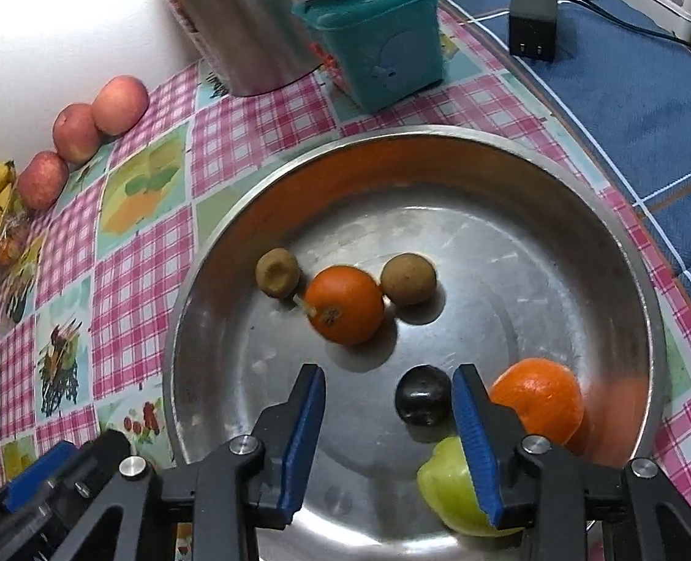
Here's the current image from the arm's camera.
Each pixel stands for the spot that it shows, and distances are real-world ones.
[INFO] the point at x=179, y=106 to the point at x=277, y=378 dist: 0.309 meters.
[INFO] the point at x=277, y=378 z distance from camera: 0.188 meters.
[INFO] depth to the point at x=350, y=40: 0.184 meters.
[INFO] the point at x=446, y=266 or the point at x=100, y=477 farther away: The point at x=446, y=266.
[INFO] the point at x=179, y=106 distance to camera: 0.338 meters.
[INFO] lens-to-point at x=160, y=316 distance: 0.231 meters.
